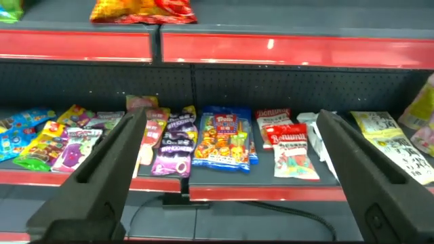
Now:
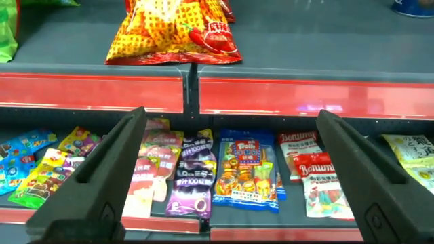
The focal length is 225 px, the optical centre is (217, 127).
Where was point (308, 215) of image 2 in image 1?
[275, 175]
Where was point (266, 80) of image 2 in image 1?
[212, 34]
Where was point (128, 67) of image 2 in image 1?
[107, 25]
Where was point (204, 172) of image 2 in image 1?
[186, 141]
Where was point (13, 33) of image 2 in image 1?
[19, 3]
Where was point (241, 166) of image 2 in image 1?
[219, 135]
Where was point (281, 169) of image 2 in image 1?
[255, 139]
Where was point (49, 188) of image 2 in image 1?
[48, 153]
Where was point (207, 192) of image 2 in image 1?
[188, 156]
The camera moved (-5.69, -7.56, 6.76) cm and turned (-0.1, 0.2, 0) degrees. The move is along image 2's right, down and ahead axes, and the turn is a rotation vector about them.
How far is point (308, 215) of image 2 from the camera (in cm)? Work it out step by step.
In image 1: (275, 175)
Lens distortion: small
Corrected for the turn = (275, 175) rotated by (0.1, -0.2, 0) degrees = (274, 175)
Disparity in y = 175 - 215 = -40 px
Pixels from centre = 175 - 127 = 48 px
Depth = (focal length * move down - pixels from centre * move ahead) / disparity = (225 * (-7.56) - 48 * 6.76) / (-40) = (-1701 - 324.48) / (-40) = -2025.48 / (-40) = 50.6 cm
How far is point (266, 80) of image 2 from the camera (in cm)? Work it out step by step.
In image 1: (212, 34)
Lens distortion: small
Corrected for the turn = (212, 34) rotated by (0.1, -0.2, 0) degrees = (211, 34)
Disparity in x = 211 - 266 = -55 px
Pixels from centre = 211 - 217 = -6 px
Depth = (focal length * move right - pixels from centre * move ahead) / disparity = (225 * (-5.69) - (-6) * 6.76) / (-55) = (-1280.25 - (-40.56)) / (-55) = -1239.69 / (-55) = 22.5 cm
